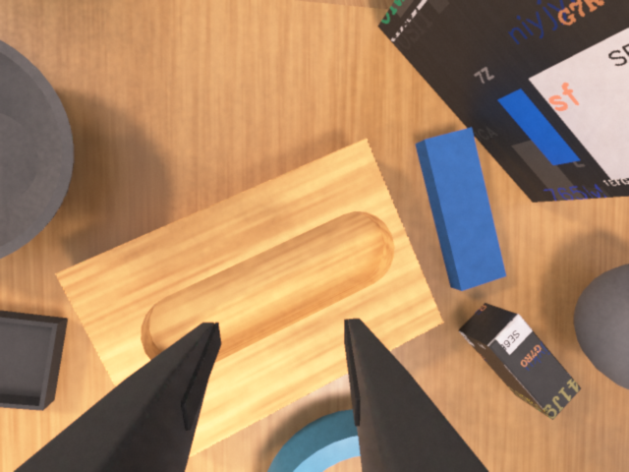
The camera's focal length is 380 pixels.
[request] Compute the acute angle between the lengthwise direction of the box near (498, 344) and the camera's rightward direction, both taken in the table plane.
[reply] 47 degrees.
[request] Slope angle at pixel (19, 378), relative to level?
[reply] 0 degrees.
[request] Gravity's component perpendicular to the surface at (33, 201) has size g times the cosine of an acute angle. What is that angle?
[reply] 45 degrees.
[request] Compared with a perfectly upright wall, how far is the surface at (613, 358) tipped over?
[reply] 12 degrees.
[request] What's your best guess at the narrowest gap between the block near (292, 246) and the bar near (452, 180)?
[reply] 0.8 inches.
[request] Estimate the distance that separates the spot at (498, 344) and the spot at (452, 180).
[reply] 3.2 inches.
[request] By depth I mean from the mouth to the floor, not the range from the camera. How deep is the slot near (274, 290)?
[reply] 0.6 inches.
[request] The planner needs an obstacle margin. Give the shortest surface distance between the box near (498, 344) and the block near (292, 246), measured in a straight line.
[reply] 1.0 inches.
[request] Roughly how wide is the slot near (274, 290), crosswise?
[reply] 1.4 inches.
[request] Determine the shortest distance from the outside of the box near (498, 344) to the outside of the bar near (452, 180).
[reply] 0.5 inches.
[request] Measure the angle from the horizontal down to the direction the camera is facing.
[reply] 80 degrees.
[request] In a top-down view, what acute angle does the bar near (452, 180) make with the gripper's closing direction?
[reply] 76 degrees.
